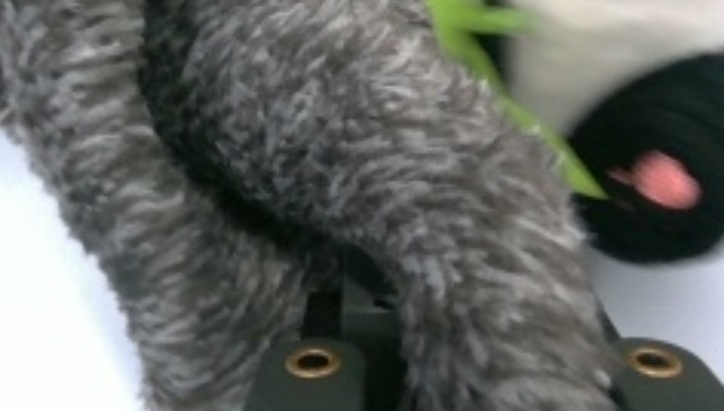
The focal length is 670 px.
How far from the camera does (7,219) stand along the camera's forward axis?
0.29m

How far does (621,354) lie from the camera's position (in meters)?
0.08

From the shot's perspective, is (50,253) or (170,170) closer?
(170,170)

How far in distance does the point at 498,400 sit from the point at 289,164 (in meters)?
0.04

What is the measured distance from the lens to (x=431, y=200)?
0.08 metres

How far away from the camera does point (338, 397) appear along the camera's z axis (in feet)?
0.23

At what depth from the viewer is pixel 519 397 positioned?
0.208 feet

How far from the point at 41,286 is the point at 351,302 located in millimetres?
226

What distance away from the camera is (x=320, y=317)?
0.305ft

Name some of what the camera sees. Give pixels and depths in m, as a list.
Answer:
- grey toy (354, 111): 0.083 m

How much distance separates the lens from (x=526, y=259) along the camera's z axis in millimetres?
71

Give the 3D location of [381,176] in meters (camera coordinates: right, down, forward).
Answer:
(0.002, -0.003, 0.080)

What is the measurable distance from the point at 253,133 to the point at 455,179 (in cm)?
2.9

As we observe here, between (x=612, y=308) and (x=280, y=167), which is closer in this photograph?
(x=280, y=167)

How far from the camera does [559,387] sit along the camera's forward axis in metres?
0.06

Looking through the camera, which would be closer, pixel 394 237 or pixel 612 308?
pixel 394 237

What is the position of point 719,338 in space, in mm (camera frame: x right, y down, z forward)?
(113, 42, 205)
